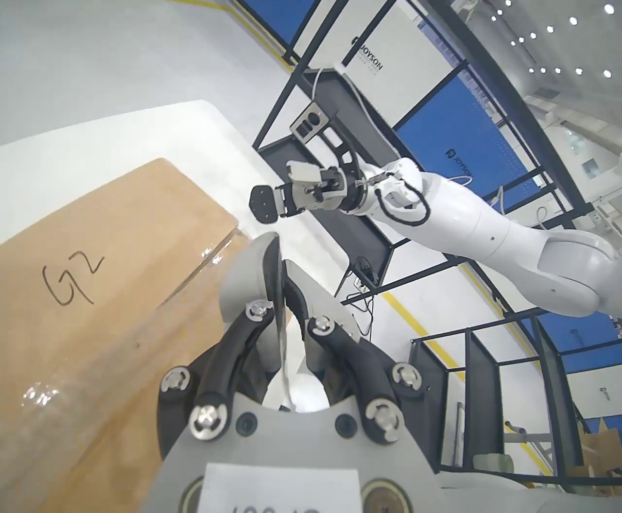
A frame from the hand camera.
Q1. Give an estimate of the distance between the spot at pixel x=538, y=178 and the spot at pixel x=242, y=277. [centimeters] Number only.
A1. 323.6

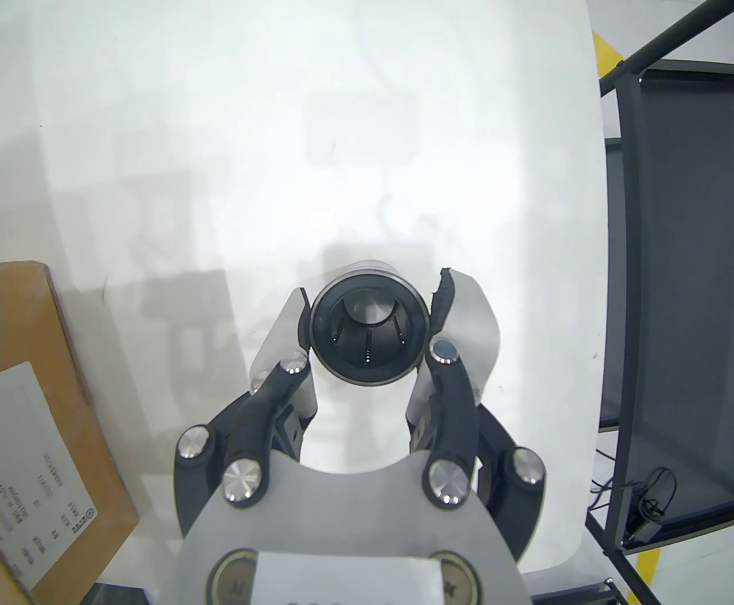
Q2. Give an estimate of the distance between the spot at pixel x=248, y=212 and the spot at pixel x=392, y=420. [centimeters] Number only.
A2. 17.4

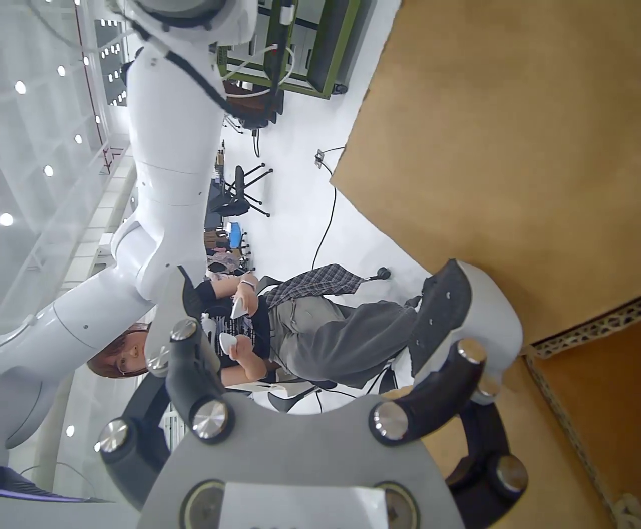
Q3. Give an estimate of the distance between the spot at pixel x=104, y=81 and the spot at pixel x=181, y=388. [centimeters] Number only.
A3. 707.5

